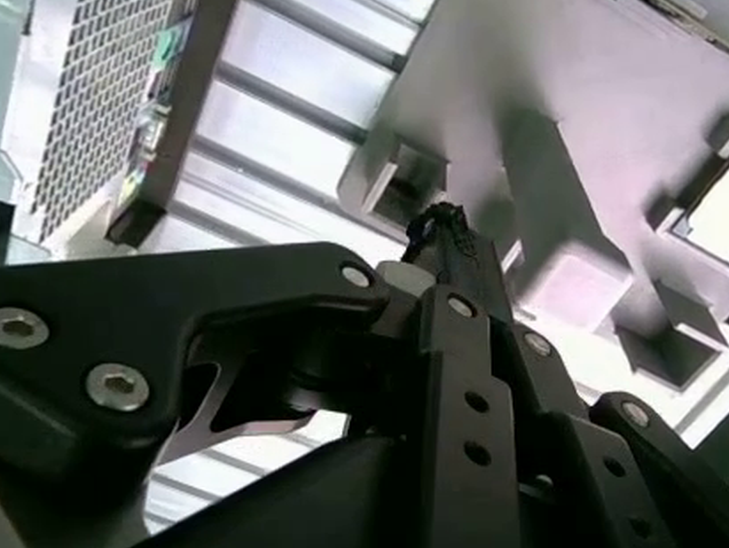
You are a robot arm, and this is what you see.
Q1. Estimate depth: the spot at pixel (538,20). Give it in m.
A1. 0.309 meters or so.

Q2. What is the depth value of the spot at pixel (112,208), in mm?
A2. Its depth is about 315 millimeters.

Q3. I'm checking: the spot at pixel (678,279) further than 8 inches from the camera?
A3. yes

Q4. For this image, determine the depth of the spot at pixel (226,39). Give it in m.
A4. It's 0.316 meters away.

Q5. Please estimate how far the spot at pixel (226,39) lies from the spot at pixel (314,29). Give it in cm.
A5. I get 4.0 centimeters.

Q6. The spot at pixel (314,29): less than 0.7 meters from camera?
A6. yes

